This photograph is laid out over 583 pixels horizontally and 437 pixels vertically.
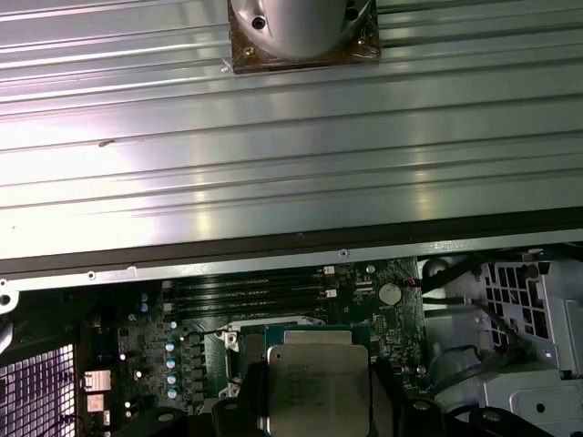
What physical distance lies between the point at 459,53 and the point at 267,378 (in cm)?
39.4

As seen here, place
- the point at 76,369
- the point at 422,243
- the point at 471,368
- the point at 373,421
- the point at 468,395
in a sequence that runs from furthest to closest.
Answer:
the point at 468,395 > the point at 76,369 > the point at 471,368 > the point at 422,243 > the point at 373,421

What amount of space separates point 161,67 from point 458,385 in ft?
1.479

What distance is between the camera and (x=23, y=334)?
8.93 inches

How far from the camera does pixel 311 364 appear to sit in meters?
0.152

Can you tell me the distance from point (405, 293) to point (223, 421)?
0.265 meters

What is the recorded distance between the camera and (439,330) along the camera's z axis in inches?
13.55

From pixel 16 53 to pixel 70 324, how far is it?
340 mm

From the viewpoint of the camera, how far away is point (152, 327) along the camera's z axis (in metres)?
0.338

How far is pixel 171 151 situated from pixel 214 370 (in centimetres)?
23.0

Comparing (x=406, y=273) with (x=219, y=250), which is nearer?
(x=219, y=250)

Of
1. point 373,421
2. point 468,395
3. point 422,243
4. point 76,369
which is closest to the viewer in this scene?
point 373,421

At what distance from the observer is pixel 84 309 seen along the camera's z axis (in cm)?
28.4

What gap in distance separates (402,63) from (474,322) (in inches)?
10.93

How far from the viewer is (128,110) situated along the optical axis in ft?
1.308

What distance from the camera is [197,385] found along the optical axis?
0.324 meters

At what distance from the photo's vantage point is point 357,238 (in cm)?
19.3

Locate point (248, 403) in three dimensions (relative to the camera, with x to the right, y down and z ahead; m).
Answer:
(-0.013, 0.056, 0.113)

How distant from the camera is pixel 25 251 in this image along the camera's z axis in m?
0.388

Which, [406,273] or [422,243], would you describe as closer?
[422,243]

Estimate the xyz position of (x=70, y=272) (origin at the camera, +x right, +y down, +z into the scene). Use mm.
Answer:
(-120, 27, 196)

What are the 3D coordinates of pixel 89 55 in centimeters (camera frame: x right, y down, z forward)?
(-22.9, -19.2, 40.8)

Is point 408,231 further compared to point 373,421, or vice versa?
point 408,231
